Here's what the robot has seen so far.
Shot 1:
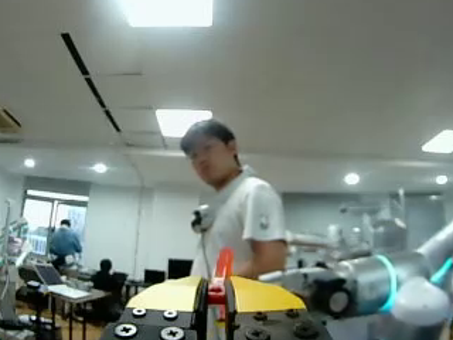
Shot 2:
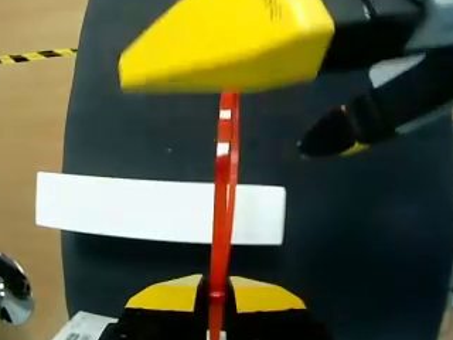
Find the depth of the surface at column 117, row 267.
roughly 0.40 m
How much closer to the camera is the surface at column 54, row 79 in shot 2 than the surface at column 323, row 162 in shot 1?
2.95 m
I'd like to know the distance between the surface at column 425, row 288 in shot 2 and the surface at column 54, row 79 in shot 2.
roughly 1.49 m
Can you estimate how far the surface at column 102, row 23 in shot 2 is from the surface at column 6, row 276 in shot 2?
roughly 1.32 m
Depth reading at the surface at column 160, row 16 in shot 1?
roughly 1.75 m
